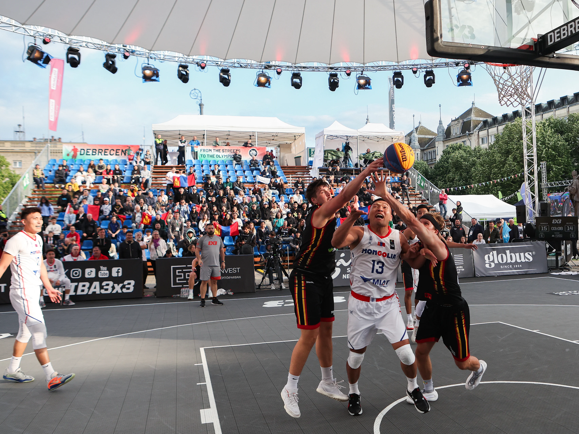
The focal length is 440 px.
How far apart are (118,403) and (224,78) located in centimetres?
1406

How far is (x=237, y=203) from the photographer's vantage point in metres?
18.9

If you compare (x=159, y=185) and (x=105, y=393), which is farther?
(x=159, y=185)

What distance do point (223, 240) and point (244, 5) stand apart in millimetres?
8659

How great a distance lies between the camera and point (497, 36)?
17.9 ft

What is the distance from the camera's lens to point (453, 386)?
4.86 m

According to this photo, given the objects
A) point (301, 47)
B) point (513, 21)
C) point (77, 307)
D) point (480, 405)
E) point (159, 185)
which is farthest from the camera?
point (159, 185)

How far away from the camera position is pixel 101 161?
73.5 feet

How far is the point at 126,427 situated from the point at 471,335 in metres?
5.32

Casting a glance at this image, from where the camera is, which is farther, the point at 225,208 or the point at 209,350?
the point at 225,208

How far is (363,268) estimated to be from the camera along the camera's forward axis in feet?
13.9

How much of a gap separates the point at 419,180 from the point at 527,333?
1951cm

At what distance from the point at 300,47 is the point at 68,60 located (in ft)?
25.4

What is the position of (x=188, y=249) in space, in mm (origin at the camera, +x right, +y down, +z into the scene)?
(-3047, 977, 13384)

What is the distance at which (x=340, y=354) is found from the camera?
20.4 ft

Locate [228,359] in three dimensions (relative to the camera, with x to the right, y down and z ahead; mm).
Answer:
(-858, 2002, 6230)

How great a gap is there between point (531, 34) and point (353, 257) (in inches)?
139

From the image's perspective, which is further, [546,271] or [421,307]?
[546,271]

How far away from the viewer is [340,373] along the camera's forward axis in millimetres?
5385

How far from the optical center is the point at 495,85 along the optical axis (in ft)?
63.5

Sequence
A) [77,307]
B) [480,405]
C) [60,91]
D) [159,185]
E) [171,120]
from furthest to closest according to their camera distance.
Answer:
[171,120]
[159,185]
[60,91]
[77,307]
[480,405]

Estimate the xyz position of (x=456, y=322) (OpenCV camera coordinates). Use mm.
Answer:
(1581, 995, 4207)

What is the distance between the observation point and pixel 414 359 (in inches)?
162
